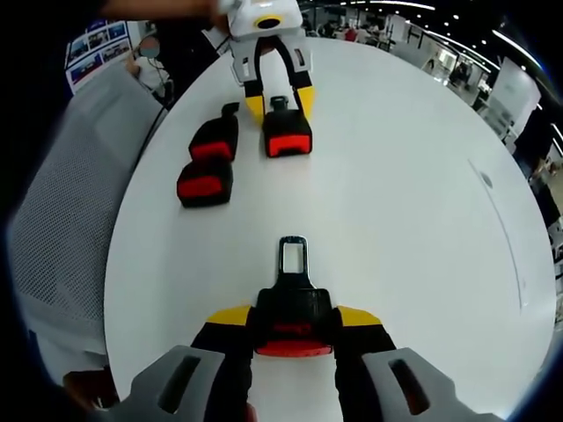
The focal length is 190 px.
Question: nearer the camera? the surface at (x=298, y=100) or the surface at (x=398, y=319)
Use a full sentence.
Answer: Of the surface at (x=298, y=100) and the surface at (x=398, y=319), nearest the camera position is the surface at (x=398, y=319).

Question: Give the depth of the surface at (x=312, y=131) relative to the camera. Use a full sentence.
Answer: The surface at (x=312, y=131) is at a depth of 230 millimetres.

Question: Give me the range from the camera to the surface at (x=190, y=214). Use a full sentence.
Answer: The estimated depth of the surface at (x=190, y=214) from the camera is 174 millimetres.

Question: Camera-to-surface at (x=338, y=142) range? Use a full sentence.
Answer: Relative to the camera, the surface at (x=338, y=142) sits at a depth of 218 millimetres.

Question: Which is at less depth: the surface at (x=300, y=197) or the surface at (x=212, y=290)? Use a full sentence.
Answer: The nearer to the camera, of the surface at (x=300, y=197) and the surface at (x=212, y=290), is the surface at (x=212, y=290).

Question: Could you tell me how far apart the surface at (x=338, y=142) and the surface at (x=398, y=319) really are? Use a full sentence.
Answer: The distance separating the surface at (x=338, y=142) and the surface at (x=398, y=319) is roughly 209 millimetres.

